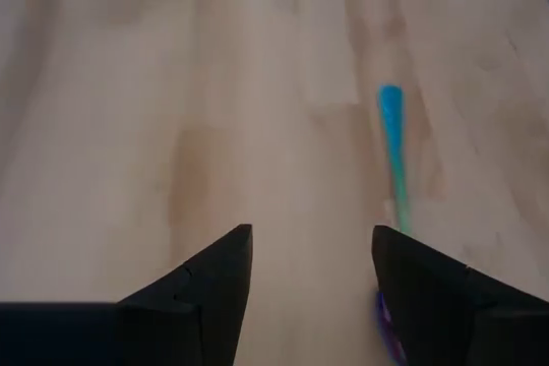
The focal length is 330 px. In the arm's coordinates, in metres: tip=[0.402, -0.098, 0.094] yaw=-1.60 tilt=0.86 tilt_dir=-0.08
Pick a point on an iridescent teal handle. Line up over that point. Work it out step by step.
Iridescent teal handle: at (390, 93)
Where the gripper would land: (297, 298)
Offset right in the image ≈ 0.075 m
Offset up in the image ≈ 0.152 m
Image right, in the arm's axes = (cos(yaw), sin(yaw)) = (cos(-1.60), sin(-1.60)) = (-0.029, -1.000)
Image up, in the arm's axes = (-sin(yaw), cos(yaw)) = (1.000, -0.029)
Move = offset right × image right + offset up × image up = 0.075 × (-0.029, -1.000) + 0.152 × (1.000, -0.029) = (0.150, -0.079) m
Goal = tip + move = (0.402, -0.098) + (0.150, -0.079) = (0.552, -0.177) m
Length of the move = √(0.150² + (-0.079)²) = 0.170 m
Lined up before the move (within 0.02 m)? 0.170 ≥ 0.02, so no
